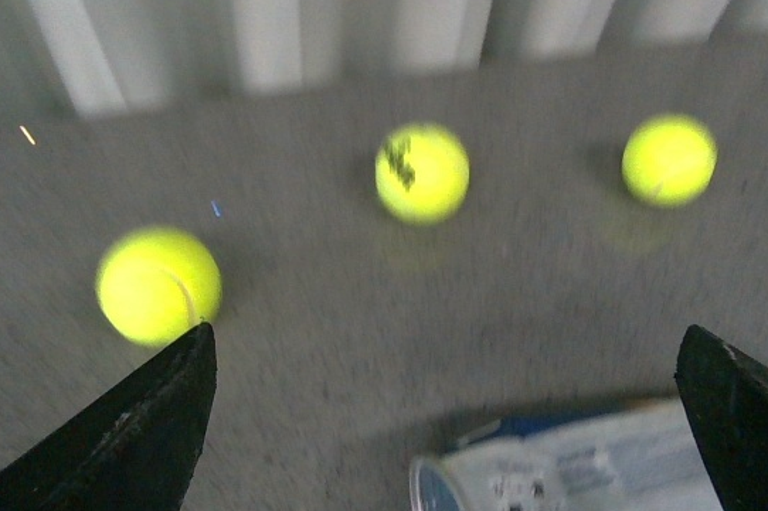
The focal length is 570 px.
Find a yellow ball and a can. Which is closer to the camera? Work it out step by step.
Yellow ball: pixel (159, 278), depth ~ 30.5 cm
Can: pixel (604, 484), depth ~ 25.1 cm
Comparison: 25.1 < 30.5
Answer: can
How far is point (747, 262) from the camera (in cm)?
42.5
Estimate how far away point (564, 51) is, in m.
0.605
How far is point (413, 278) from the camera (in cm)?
39.1
